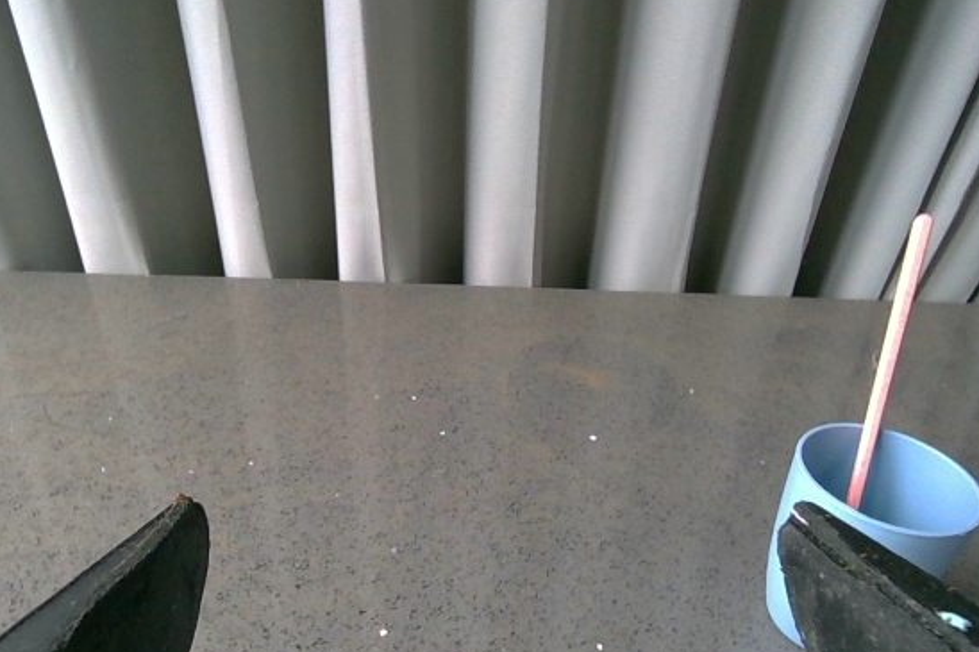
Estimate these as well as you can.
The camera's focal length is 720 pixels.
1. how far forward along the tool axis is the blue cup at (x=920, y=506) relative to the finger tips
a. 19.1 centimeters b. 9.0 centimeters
a
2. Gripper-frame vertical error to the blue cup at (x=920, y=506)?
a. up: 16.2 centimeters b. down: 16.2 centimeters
b
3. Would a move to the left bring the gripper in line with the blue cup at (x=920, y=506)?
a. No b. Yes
a
